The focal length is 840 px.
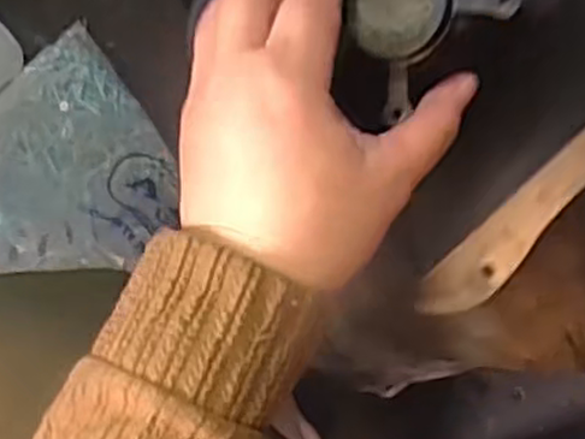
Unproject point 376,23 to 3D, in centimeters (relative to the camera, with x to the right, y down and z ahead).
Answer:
(2.9, -6.6, 29.9)

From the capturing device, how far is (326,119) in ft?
0.899

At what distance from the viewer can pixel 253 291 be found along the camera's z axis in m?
0.265

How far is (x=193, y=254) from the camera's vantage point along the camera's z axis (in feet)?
0.904

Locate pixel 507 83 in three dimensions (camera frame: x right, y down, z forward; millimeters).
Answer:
(80, -50, 319)

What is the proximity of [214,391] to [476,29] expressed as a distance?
6.20 inches

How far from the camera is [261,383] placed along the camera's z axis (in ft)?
0.875

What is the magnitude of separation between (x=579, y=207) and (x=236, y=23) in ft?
0.832

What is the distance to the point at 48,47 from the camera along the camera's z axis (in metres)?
0.789

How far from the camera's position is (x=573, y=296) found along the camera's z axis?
1.534ft

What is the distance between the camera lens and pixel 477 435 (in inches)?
28.20

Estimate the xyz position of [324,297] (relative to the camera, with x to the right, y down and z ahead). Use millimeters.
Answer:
(11, 26, 275)

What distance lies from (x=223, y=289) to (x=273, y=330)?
0.020 m

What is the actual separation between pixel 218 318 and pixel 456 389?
50.1 cm

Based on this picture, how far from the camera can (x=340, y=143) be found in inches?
10.79

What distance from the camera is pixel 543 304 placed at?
18.62 inches

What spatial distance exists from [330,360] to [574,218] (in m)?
0.173

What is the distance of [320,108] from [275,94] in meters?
0.016
